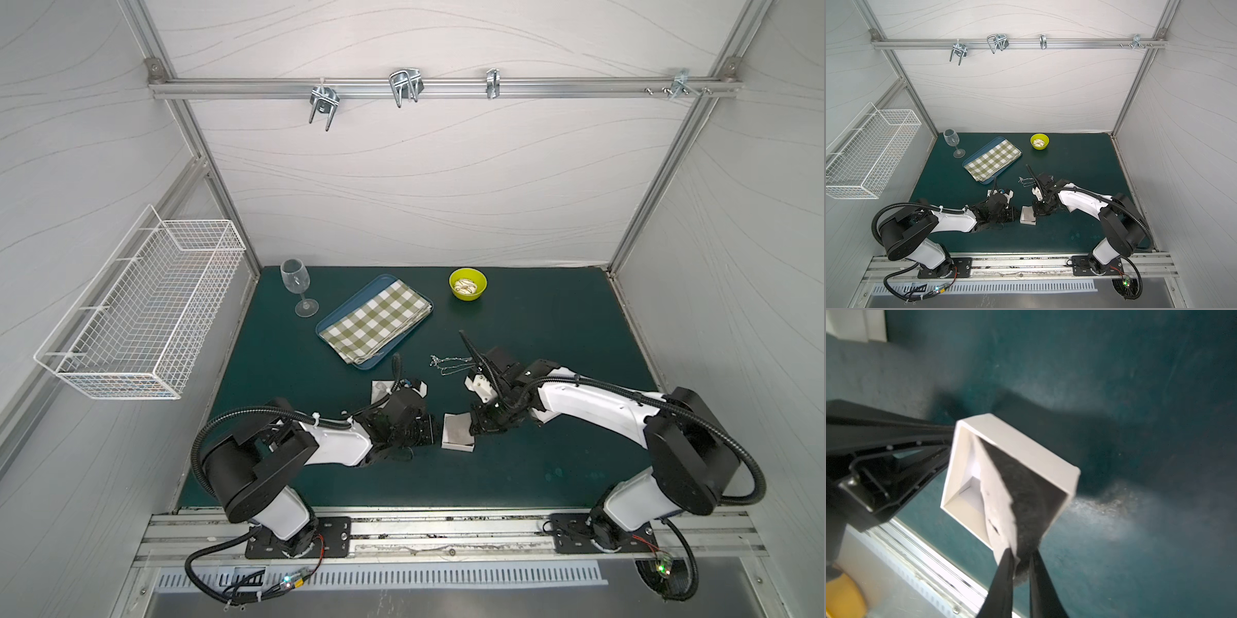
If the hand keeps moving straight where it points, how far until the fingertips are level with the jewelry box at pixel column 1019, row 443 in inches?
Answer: 1.5 inches.
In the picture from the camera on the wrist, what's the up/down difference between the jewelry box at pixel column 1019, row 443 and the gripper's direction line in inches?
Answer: Up by 1.9 inches.
